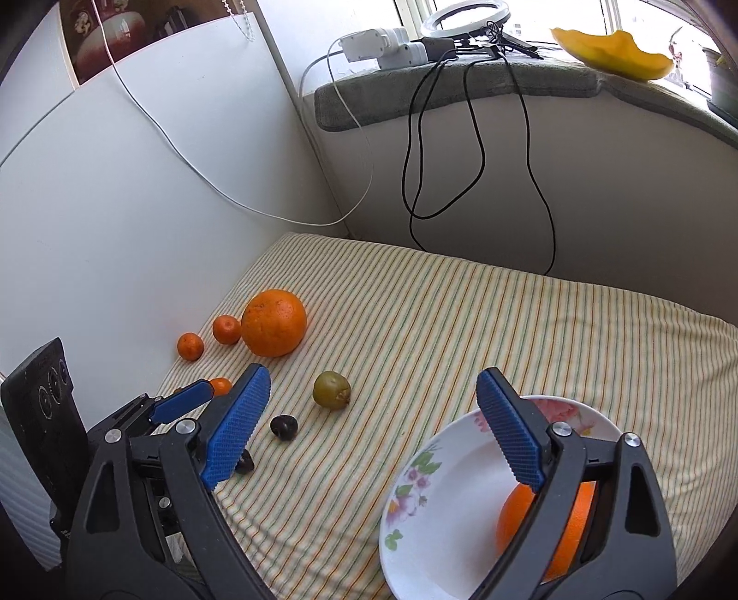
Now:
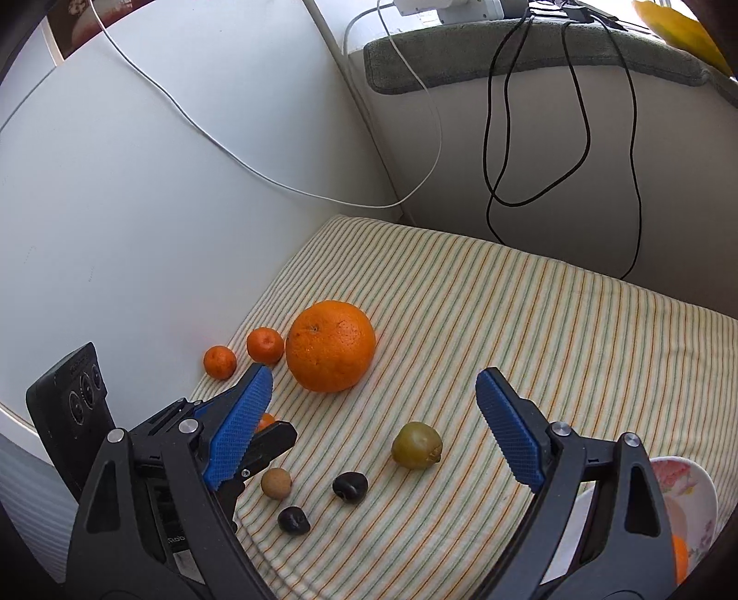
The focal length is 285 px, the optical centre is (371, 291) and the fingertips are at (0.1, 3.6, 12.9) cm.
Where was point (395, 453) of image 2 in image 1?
[314, 395]
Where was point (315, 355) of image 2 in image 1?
[260, 323]
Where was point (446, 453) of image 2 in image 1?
[355, 397]
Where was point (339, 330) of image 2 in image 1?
[277, 306]
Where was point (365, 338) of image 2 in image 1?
[296, 312]
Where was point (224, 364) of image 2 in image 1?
[194, 346]
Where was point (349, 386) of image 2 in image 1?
[287, 351]
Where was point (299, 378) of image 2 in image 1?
[250, 346]
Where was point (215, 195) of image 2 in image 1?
[192, 211]
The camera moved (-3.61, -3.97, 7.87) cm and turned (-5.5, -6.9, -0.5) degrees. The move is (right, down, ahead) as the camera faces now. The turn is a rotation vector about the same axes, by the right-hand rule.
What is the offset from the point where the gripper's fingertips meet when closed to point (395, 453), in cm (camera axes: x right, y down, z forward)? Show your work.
Same point in image 1: (314, 395)
Lens distortion: too large to triangulate
Depth: about 16.0 cm
Right of the camera: about 1.5 cm
Down from the camera: about 10.4 cm
From the fingertips = (right, down, depth) - fingertips = (1.5, 10.4, 16.0) - (0.1, 3.6, 12.9) = (1.4, 6.8, 3.1) cm
Would closing now pinch that exact spot? no
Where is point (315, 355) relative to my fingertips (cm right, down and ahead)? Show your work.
Same point in image 1: (260, 323)
Lens distortion: small
With the camera's turn undone = (260, 323) rotated by (5.5, 6.9, 0.5) degrees = (298, 294)
Shift in y = 294 - 355 = -61 px
Pixels from centre = 294 - 291 = 3 px
Depth = (focal length * move down - pixels from centre * move ahead) / shift = (285 * (-3.97) - 3 * 7.87) / (-61) = (-1131.45 - 23.61) / (-61) = -1155.06 / (-61) = 18.9 cm
Right of the camera: about -3.9 cm
Down from the camera: about 4.4 cm
From the fingertips = (right, down, depth) - fingertips = (-3.9, 4.4, 18.9) - (0.1, 3.6, 12.9) = (-4.0, 0.8, 6.0) cm
Would closing now pinch that exact spot? no
